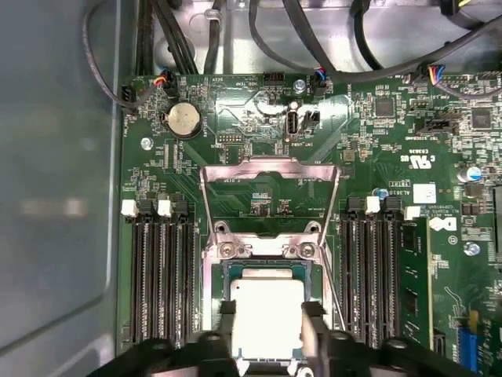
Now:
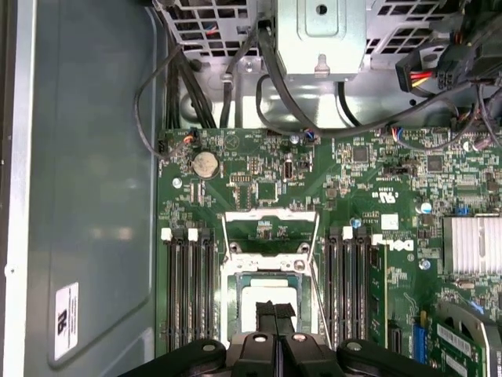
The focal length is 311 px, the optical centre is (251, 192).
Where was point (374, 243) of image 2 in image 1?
[409, 217]
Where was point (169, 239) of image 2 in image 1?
[132, 214]
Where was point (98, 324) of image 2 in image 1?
[0, 330]
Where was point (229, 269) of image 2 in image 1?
[214, 256]
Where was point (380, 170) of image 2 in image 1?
[410, 126]
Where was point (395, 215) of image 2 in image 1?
[432, 185]
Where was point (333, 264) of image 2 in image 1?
[352, 248]
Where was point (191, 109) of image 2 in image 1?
[168, 55]
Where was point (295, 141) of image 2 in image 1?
[300, 90]
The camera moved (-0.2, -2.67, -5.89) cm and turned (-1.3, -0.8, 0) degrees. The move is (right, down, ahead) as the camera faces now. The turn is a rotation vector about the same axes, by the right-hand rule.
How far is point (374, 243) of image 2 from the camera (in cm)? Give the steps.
Same point in image 1: (409, 217)
Lens distortion: small
With the camera's turn undone = (409, 217) rotated by (1.3, 0.8, 0) degrees = (414, 210)
Disparity in x = 414 - 374 = 40 px
Pixels from centre = 414 - 251 = 163 px
Depth = (focal length · move right - pixels from centre · move ahead) / disparity = (311 · (-0.2) - 163 · (-5.89)) / 40 = (-62.2 - (-960.07)) / 40 = 897.87 / 40 = 22.4 cm
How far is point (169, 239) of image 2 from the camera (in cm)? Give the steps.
Same point in image 1: (132, 214)
Lens distortion: small
With the camera's turn undone = (132, 214) rotated by (1.3, 0.8, 0) degrees = (137, 207)
Disparity in x = 137 - 169 = -32 px
Pixels from centre = 137 - 251 = -114 px
Depth = (focal length · move right - pixels from centre · move ahead) / disparity = (311 · (-0.2) - (-114) · (-5.89)) / (-32) = (-62.2 - 671.46) / (-32) = -733.66 / (-32) = 22.9 cm
